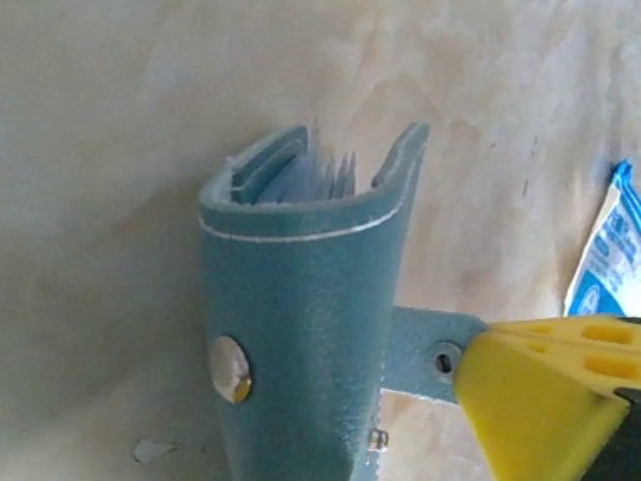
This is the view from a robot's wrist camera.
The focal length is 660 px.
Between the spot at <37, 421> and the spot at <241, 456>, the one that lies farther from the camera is the spot at <37, 421>.
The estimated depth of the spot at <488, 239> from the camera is 220mm.
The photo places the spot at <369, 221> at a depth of 68mm.
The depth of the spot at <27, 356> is 98mm.
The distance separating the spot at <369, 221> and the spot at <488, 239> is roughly 160mm.
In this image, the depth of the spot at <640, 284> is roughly 370mm.
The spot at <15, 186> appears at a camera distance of 93mm.
